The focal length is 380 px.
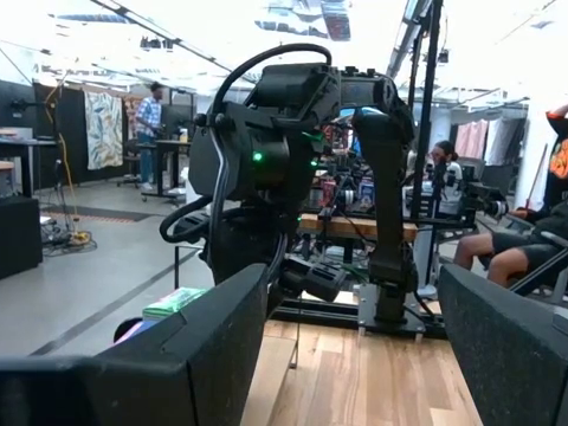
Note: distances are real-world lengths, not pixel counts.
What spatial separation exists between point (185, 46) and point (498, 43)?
4.272m

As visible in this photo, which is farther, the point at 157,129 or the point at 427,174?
the point at 157,129

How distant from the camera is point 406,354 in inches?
25.79

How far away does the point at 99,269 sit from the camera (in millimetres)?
3515

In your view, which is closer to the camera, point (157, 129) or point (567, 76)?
point (567, 76)

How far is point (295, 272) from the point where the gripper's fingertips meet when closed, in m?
0.282

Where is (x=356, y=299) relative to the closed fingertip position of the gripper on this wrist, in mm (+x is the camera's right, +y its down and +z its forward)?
(146, 178, 751)

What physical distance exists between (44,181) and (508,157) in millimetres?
5789

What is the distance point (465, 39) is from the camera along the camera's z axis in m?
4.735

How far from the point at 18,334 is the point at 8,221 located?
4.142ft

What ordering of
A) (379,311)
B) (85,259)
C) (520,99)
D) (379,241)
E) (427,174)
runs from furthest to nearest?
1. (520,99)
2. (85,259)
3. (427,174)
4. (379,311)
5. (379,241)

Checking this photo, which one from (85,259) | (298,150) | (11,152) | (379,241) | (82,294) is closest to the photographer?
(298,150)

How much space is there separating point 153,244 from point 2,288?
4.904 feet

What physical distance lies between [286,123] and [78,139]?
17.823 feet

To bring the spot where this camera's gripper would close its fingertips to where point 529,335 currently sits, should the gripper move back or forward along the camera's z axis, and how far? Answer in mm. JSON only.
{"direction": "back", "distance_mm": 45}

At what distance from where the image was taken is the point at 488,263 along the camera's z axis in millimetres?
2435

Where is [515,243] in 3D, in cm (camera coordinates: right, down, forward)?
(152.1, 19.9, 236.4)

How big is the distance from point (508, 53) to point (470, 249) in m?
3.425

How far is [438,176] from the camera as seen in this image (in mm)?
2274

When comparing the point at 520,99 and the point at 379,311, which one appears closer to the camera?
the point at 379,311

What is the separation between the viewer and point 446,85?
4.900 meters

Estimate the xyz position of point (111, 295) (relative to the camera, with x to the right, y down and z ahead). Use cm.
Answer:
(-126.9, 61.4, 297.9)

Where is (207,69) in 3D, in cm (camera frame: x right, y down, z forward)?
(-111.6, -213.9, 584.8)

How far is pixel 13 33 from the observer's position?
5.326 m

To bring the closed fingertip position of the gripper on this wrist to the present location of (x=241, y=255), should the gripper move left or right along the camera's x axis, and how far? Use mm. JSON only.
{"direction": "left", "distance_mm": 59}

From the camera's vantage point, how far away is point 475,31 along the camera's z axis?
4.608 meters

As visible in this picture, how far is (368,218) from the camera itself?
188.9 cm
